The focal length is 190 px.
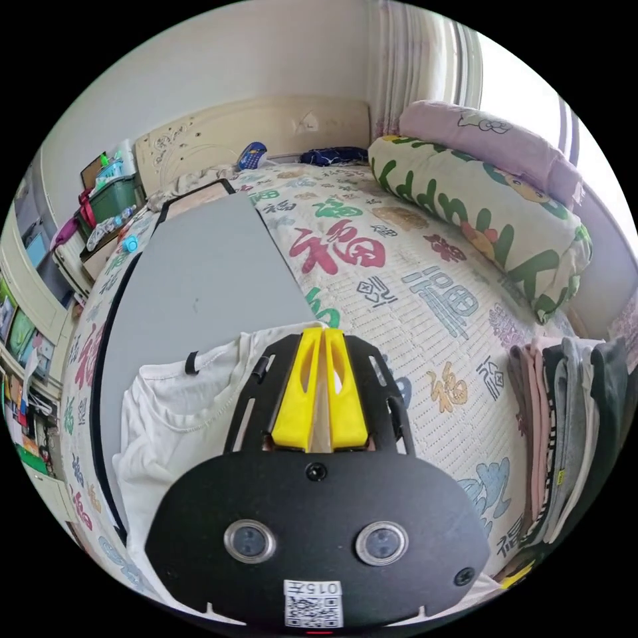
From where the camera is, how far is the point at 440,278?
0.582m

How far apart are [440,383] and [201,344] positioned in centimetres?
60.3

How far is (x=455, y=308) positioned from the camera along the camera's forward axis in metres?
0.507

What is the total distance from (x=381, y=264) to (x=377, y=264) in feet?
0.054

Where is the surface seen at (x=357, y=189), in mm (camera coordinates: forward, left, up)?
(1105, -258, 976)

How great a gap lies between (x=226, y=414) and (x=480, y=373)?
2.073 feet

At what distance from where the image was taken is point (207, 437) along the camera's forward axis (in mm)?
308

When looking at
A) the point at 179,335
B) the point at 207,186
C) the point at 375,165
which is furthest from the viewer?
the point at 207,186

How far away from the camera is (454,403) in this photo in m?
0.350

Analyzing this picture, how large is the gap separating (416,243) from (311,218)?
48.9 cm

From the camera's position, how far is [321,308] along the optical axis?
494 millimetres

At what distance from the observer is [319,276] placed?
563 mm

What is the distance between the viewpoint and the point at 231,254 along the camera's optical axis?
645mm

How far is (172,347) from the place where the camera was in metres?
0.424

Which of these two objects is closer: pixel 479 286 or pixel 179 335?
pixel 179 335

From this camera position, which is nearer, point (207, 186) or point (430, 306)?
point (430, 306)

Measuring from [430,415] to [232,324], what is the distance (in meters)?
0.530

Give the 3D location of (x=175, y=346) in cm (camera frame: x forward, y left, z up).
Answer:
(42.5, 40.8, -5.5)

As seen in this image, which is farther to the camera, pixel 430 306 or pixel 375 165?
pixel 375 165

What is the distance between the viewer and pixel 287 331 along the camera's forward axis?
1.390 ft

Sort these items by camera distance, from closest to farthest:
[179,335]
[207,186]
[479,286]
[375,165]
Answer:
[179,335], [479,286], [375,165], [207,186]

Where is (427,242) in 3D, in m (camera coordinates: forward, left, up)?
(0.720, -0.482, 0.383)

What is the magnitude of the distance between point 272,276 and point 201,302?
244 millimetres
